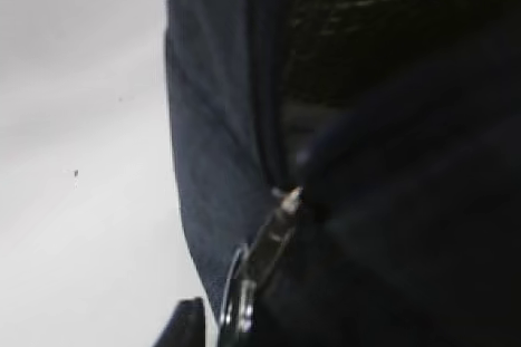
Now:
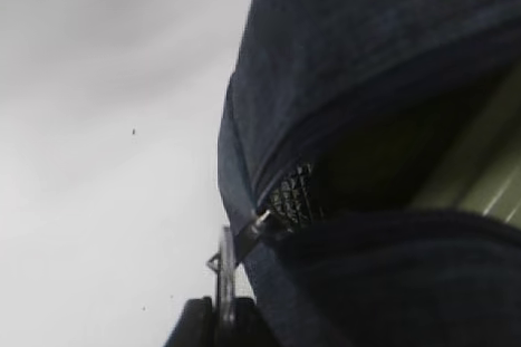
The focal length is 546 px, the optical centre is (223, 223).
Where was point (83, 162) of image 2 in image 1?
[5, 214]
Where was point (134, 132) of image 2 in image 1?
[73, 174]
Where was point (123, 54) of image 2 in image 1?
[60, 86]
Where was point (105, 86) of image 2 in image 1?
[37, 123]
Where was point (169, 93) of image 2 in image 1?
[116, 126]
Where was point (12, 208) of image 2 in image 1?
out of view
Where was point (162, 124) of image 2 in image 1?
[108, 162]
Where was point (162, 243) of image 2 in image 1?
[110, 312]
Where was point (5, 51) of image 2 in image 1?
out of view
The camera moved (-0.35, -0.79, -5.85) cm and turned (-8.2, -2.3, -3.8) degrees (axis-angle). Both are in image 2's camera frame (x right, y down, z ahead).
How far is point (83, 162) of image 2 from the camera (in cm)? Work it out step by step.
In image 1: (5, 214)
Lens distortion: small
With the camera's turn undone = (5, 214) rotated by (8.2, 2.3, 3.8) degrees = (31, 122)
Disparity in x = 31 - 83 = -52 px
Pixels from centre = 31 - 223 = -192 px
Depth = (focal length * move right - pixels from centre * move ahead) / disparity = (546 * (-0.35) - (-192) * (-5.85)) / (-52) = (-191.1 - 1123.2) / (-52) = -1314.3 / (-52) = 25.3 cm
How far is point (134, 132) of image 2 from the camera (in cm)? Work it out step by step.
In image 1: (73, 174)
Lens distortion: small
With the camera's turn undone = (73, 174) rotated by (8.2, 2.3, 3.8) degrees = (99, 85)
Disparity in y = 85 - 132 = -47 px
Pixels from centre = 85 - 223 = -138 px
Depth = (focal length * move down - pixels from centre * move ahead) / disparity = (546 * (-0.79) - (-138) * (-5.85)) / (-47) = (-431.34 - 807.3) / (-47) = -1238.64 / (-47) = 26.4 cm
